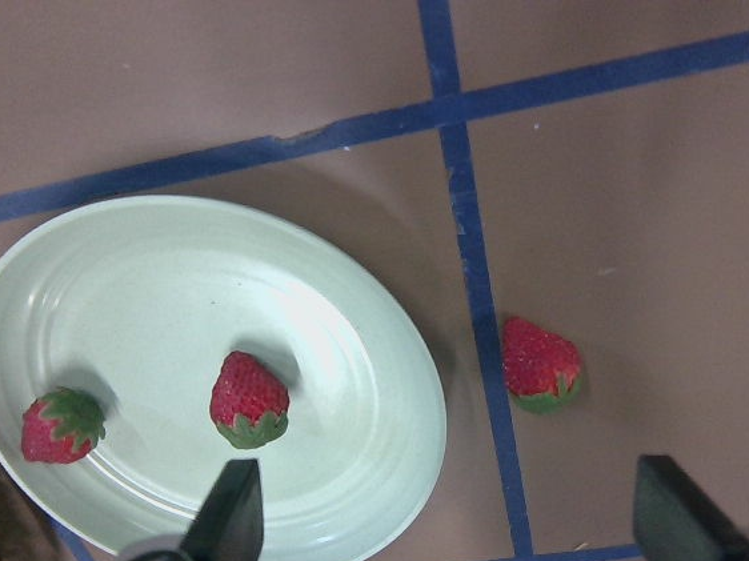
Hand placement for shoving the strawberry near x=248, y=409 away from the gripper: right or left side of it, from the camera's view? Right
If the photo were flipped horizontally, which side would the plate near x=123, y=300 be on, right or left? Right
